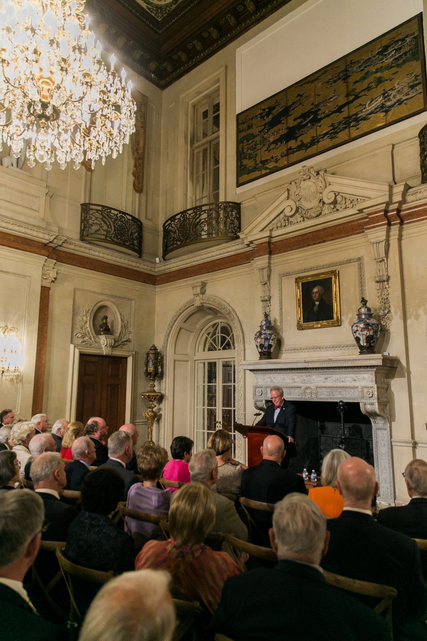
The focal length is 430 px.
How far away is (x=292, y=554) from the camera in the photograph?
1.44m

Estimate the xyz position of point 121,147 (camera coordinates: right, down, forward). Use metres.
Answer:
(-1.12, -2.10, 5.25)

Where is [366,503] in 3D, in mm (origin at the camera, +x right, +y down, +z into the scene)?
(715, 854, 2029)

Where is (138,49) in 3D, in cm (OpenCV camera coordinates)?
(-164, -593, 949)

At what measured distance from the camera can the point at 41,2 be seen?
4.64 m

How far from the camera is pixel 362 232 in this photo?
622 centimetres

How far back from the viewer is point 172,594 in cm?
175

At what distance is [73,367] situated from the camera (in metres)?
7.79

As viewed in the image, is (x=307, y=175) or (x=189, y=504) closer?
(x=189, y=504)

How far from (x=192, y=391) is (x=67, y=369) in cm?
276

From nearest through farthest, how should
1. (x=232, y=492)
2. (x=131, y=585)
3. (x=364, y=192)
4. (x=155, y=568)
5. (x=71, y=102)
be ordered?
(x=131, y=585) → (x=155, y=568) → (x=232, y=492) → (x=71, y=102) → (x=364, y=192)

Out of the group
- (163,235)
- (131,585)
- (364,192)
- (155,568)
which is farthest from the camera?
(163,235)

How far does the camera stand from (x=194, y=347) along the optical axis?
950 centimetres

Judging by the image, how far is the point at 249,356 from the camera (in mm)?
7547

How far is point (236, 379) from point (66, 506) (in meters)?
5.37

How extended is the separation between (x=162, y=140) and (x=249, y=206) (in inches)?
142

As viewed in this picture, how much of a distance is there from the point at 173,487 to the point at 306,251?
468 centimetres

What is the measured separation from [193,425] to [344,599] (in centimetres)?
799

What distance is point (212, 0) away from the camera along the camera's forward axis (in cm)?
849

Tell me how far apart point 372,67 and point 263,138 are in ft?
6.93

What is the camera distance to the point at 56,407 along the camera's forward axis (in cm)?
746

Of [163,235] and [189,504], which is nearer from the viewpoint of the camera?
[189,504]

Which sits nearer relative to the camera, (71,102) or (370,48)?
(71,102)
